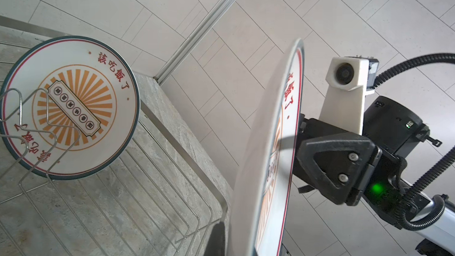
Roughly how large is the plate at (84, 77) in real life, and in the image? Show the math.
Physical size: about 17.3 cm
Edges: (19, 59), (117, 156)
Size in pixels = sqrt((117 - 19)^2 + (156 - 59)^2) = 138 px
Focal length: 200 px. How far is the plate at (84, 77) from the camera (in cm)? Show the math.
Depth = focal length * physical size / size in pixels = 200 * 17.3 / 138 = 25.1 cm
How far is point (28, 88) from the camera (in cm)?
26.8
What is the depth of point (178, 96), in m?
0.88
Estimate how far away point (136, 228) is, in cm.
33.7
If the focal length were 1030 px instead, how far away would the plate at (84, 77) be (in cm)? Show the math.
Depth = focal length * physical size / size in pixels = 1030 * 17.3 / 138 = 129.1 cm
